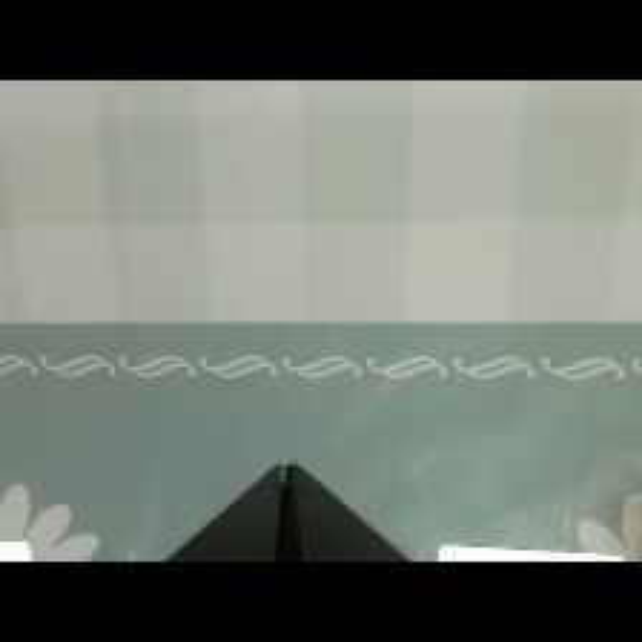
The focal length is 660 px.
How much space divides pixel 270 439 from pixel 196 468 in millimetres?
40

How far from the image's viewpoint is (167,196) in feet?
0.90

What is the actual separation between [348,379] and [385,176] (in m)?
0.09

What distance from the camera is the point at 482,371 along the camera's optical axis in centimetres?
28.8

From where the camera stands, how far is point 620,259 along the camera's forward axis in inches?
10.52

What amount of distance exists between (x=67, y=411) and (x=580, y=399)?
233 millimetres

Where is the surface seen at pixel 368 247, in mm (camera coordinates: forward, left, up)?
(274, -37, 45)

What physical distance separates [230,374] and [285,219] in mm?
74

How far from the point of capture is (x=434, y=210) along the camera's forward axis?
0.27 meters

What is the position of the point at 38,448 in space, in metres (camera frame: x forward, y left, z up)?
(0.318, 0.116, -0.044)

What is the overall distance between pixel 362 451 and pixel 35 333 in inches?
6.26

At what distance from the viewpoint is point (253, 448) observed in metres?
0.31

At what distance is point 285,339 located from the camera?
290 mm

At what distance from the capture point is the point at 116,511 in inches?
12.80

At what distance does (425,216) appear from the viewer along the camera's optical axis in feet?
0.88

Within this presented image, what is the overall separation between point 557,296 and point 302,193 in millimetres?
115

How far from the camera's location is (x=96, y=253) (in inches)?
11.16

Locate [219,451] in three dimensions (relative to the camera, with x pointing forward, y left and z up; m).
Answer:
(0.311, 0.028, -0.045)
